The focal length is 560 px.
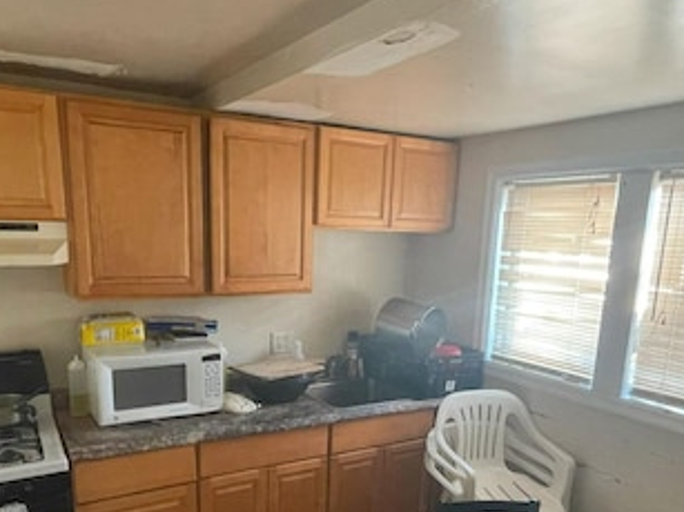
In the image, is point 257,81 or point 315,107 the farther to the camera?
point 315,107

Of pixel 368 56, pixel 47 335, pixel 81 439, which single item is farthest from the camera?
pixel 47 335

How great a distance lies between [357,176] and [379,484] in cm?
155

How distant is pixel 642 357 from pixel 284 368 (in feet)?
5.21

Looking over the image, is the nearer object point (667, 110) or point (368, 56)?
point (368, 56)

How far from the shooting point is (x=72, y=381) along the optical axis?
241 cm

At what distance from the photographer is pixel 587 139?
262 cm

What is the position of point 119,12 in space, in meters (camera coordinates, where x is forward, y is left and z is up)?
(1.76, 0.64, 0.66)

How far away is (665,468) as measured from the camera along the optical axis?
2171 mm

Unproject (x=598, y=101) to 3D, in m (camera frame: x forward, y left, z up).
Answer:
(2.30, -0.96, 0.55)

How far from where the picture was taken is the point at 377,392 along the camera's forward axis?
2988 millimetres

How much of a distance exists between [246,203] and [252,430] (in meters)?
1.04

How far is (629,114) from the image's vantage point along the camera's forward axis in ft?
8.07

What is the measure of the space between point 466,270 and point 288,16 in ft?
5.88

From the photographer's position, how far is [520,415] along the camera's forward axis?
2.72 meters

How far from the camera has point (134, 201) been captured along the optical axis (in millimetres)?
2395

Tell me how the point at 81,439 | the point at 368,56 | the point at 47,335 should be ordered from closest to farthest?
the point at 368,56, the point at 81,439, the point at 47,335

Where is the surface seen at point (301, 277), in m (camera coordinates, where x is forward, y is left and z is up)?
(2.83, 0.20, -0.14)

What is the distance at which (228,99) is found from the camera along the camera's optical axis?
2429mm

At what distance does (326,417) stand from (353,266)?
111 cm

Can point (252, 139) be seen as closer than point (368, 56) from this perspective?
No

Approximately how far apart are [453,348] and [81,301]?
183 cm

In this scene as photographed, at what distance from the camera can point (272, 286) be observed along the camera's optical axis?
2743mm
